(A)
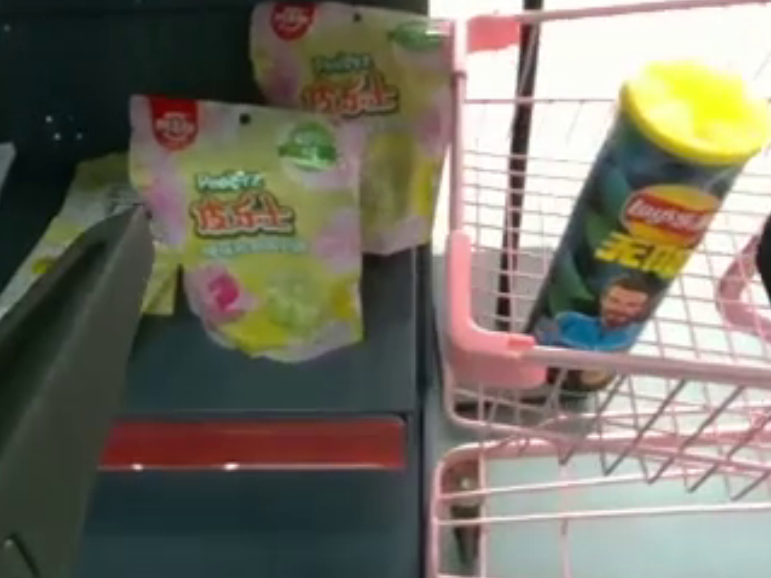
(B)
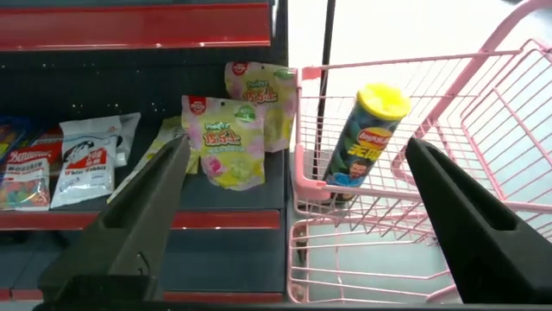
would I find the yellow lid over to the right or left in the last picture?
Right
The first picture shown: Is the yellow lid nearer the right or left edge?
Right
